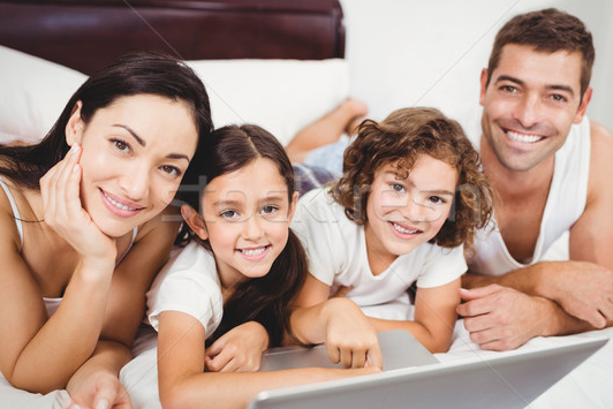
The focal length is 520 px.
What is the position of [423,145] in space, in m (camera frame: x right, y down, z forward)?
(0.20, -0.10, 0.89)

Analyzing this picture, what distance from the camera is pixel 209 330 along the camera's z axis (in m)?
0.85

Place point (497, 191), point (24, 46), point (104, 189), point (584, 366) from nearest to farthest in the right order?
point (104, 189)
point (584, 366)
point (497, 191)
point (24, 46)

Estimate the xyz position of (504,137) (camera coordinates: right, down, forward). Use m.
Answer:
(0.39, -0.13, 1.02)

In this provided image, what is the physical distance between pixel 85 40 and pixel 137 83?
0.88 metres

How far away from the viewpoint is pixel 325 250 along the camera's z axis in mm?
976

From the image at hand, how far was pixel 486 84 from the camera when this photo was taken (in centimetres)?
106

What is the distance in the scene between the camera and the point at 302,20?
1.64 meters

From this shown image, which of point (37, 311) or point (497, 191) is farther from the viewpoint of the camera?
point (497, 191)

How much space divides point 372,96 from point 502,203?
76cm

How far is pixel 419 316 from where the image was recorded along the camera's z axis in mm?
1008

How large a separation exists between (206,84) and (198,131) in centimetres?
59

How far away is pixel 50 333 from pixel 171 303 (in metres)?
0.16

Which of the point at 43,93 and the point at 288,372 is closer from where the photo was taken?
the point at 288,372

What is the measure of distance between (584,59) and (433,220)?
0.44m

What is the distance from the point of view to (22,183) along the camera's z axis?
79 cm

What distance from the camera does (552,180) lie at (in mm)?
1138

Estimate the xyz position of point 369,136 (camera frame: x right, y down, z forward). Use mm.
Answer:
(116, -125, 962)

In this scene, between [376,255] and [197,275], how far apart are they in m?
0.38

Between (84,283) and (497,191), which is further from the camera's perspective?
(497,191)

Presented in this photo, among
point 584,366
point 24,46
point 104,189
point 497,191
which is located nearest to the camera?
point 104,189

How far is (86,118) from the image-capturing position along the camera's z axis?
0.71 meters

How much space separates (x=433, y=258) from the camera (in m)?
1.03
